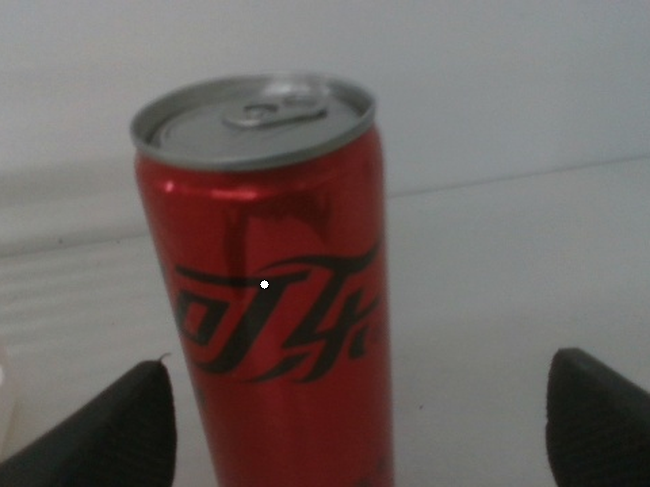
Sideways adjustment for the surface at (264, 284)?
left 2.0 cm
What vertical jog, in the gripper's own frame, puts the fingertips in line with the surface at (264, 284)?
up 1.6 cm
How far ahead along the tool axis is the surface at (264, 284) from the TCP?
1.7 cm
